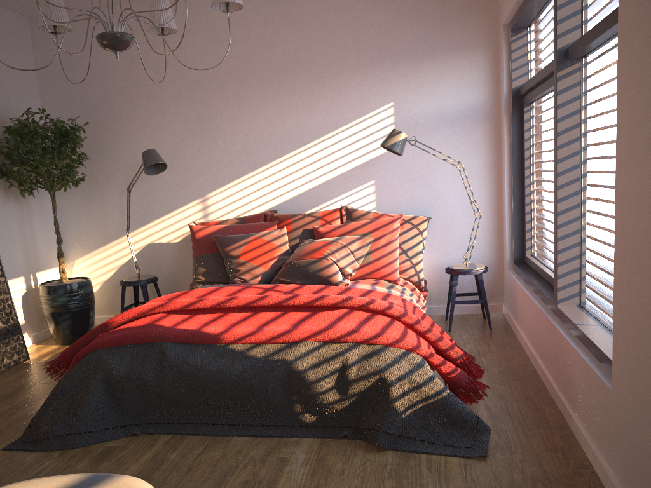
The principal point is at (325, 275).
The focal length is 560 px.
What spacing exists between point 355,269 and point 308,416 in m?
1.55

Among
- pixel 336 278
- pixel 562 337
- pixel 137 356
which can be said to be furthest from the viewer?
pixel 336 278

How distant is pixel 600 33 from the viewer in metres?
2.43

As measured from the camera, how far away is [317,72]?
4834 millimetres

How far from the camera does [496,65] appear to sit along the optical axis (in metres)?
4.59

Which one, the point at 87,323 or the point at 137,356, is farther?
the point at 87,323

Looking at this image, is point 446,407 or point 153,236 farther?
point 153,236

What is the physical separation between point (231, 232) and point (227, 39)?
67.7 inches

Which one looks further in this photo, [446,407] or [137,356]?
[137,356]

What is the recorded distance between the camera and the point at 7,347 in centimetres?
437

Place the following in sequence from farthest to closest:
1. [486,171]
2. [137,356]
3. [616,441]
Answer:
1. [486,171]
2. [137,356]
3. [616,441]

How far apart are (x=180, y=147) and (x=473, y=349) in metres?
3.13

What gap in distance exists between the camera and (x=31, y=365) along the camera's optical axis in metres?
4.41

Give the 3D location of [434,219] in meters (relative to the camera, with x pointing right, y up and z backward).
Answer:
(0.95, 0.48, -4.90)

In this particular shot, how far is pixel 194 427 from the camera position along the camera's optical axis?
2.99 metres

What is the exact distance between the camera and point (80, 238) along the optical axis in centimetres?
548

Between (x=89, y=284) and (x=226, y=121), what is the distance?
1888 millimetres

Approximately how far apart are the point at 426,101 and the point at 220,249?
2120mm

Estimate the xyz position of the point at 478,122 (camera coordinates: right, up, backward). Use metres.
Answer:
(1.27, 1.27, -4.69)

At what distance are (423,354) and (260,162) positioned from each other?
2.84 metres

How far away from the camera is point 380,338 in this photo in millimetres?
2866

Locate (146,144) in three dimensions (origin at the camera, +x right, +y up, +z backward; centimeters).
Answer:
(-165, 120, -519)

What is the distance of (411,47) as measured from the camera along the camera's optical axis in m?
4.67
